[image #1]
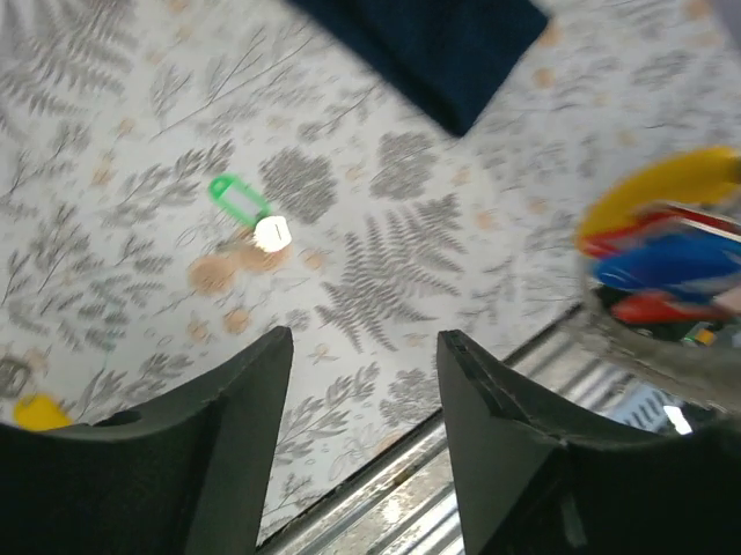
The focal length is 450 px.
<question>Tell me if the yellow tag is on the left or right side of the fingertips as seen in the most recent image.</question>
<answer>left</answer>
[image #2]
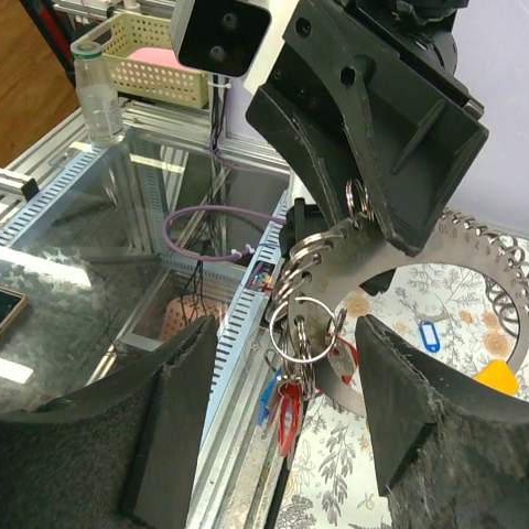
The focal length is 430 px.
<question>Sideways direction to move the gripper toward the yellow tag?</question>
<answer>right</answer>
